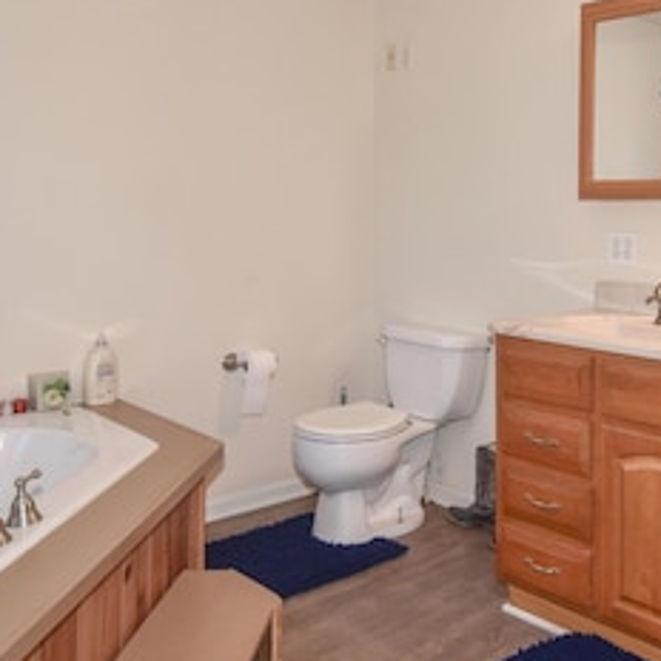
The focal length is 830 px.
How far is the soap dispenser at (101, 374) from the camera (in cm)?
268.8
